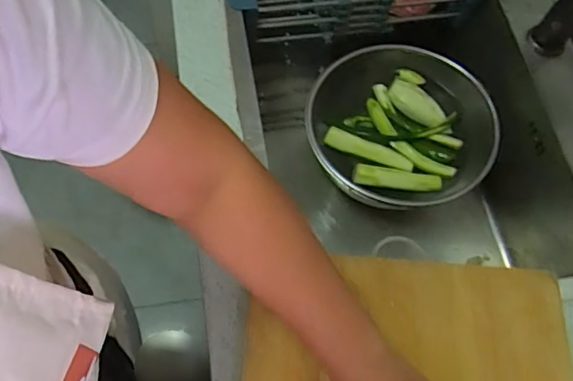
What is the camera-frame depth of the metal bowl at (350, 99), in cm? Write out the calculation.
Edge pixels: (304, 125), (500, 125)
True span across the view ~ 28.8 cm
Apparent span = 500 - 304 = 196 px
Focal length ~ 520 px
Distance from the camera = focal length * true span / apparent span = 520 * 28.8 / 196 = 76.4 cm
